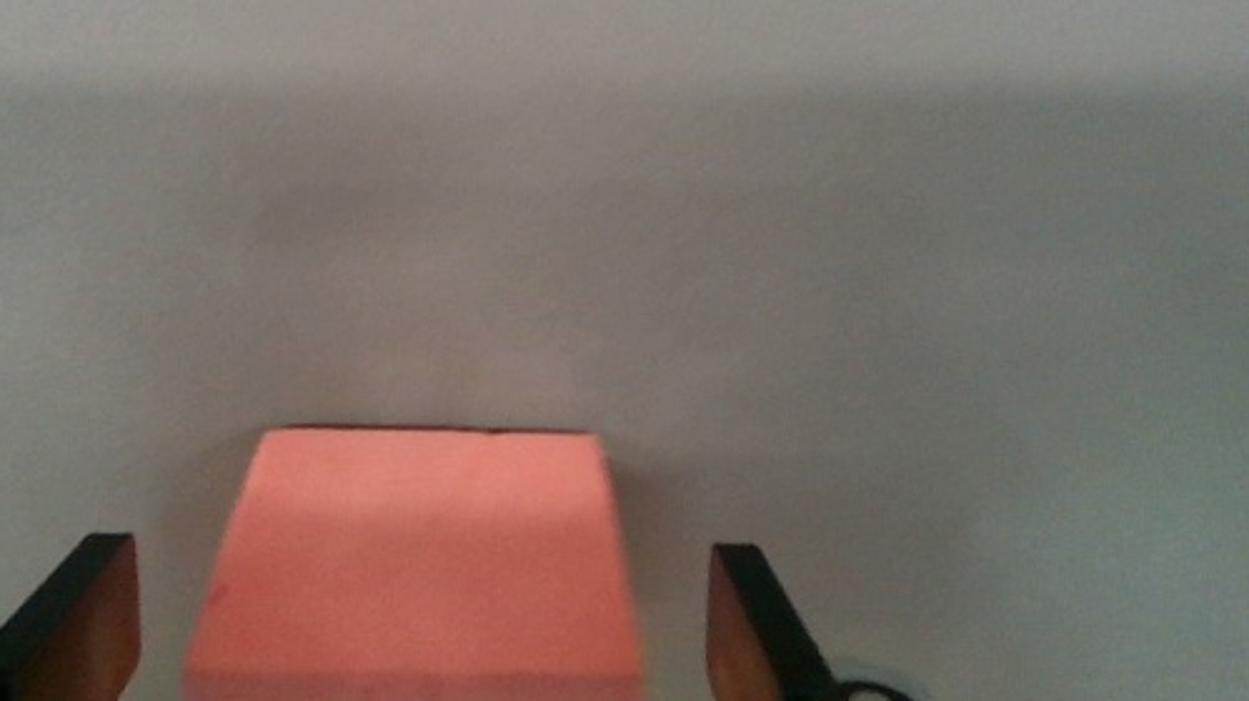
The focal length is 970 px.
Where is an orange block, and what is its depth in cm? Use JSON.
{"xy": [419, 614], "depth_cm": 14.2}
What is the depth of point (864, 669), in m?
0.206
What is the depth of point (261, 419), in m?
0.186
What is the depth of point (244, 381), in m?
0.183
